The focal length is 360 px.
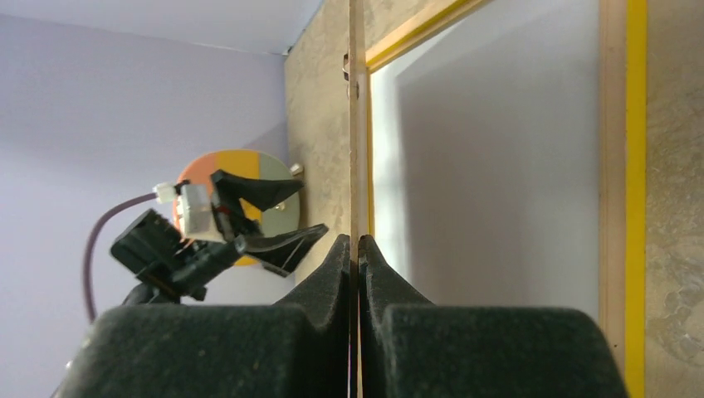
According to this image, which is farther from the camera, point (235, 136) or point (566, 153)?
point (235, 136)

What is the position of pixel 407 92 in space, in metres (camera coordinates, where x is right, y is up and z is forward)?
(0.056, 0.130, 0.414)

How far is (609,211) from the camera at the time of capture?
0.224 meters

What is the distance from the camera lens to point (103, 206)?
741 mm

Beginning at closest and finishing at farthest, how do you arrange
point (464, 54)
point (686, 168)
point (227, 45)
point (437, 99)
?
1. point (686, 168)
2. point (464, 54)
3. point (437, 99)
4. point (227, 45)

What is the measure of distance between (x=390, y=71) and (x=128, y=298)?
17.23 inches

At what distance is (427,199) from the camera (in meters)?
0.388

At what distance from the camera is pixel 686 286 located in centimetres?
19.1

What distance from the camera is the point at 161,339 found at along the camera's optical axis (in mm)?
32

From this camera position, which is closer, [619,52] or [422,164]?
[619,52]

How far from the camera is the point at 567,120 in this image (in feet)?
0.805

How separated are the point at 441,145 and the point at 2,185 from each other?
816mm

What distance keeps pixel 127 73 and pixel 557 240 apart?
876mm

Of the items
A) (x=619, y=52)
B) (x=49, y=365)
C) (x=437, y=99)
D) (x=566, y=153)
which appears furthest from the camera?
(x=49, y=365)

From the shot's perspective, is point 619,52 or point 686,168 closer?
point 686,168

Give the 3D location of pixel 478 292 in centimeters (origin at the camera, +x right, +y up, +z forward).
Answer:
(10.9, -8.0, 32.8)

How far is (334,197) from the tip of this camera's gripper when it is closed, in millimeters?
478

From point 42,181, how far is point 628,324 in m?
0.928

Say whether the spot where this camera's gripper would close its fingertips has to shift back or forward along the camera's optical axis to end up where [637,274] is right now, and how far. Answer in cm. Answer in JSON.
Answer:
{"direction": "forward", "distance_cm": 6.2}

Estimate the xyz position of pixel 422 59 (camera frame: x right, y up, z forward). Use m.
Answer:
(0.069, 0.157, 0.385)

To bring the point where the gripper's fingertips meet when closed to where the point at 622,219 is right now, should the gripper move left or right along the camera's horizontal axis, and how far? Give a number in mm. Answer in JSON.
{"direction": "right", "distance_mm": 162}

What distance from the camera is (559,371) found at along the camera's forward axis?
30 millimetres

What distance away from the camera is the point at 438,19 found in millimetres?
357

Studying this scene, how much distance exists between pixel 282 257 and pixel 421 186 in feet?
0.636

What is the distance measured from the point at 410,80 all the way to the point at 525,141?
17.4 cm

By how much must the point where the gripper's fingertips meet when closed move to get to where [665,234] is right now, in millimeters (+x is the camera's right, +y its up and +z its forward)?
(173, -1, 49)

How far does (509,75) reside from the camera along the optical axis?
28.5cm
